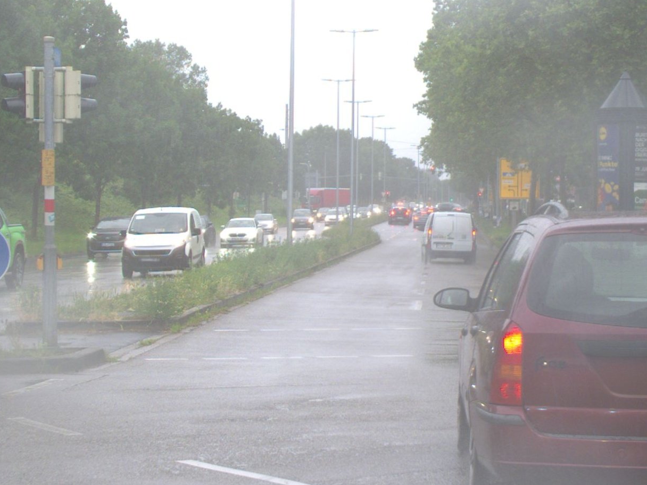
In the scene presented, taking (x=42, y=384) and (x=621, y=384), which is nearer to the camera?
(x=621, y=384)

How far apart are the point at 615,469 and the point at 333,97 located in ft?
35.3

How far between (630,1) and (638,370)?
47.8 meters

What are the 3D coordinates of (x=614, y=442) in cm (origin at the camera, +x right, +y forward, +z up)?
(116, 729, -79)

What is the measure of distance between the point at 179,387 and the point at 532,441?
826cm

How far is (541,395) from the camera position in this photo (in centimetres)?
738

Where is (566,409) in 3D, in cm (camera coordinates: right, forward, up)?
(97, 733, -67)

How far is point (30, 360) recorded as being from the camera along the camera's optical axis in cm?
1693

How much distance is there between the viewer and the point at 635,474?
7200mm

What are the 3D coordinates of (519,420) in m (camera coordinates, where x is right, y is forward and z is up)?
(0.79, 7.41, -0.72)

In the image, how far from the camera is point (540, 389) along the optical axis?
7387 millimetres

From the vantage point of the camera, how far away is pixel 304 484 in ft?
32.7

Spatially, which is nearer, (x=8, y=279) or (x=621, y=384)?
(x=621, y=384)

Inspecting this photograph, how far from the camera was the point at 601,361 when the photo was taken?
7.29 m

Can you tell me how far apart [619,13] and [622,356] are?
47.8 metres

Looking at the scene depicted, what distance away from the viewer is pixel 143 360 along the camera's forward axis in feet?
57.9

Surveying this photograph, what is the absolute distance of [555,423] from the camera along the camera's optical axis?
7.36 meters

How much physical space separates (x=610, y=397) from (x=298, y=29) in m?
10.7

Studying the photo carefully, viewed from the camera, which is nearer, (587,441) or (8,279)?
(587,441)

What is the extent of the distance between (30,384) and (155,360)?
4.01 ft

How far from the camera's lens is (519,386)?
7.39m
